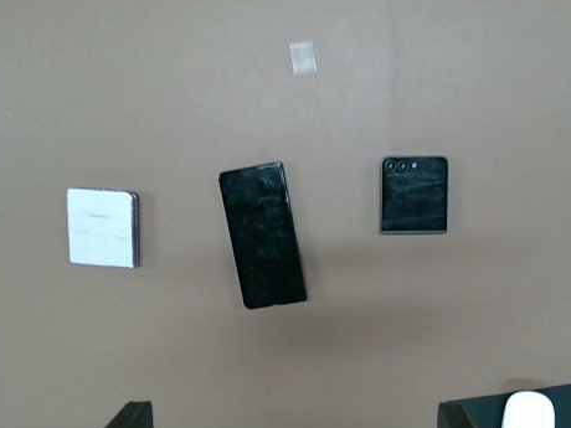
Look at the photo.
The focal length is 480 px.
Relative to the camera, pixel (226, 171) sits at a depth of 533 millimetres.
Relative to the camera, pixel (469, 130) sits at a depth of 496 millimetres.
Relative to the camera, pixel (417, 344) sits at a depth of 538 millimetres.
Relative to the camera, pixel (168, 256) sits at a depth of 557 millimetres.
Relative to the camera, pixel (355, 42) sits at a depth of 496 millimetres.
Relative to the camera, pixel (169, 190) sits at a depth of 545 millimetres.
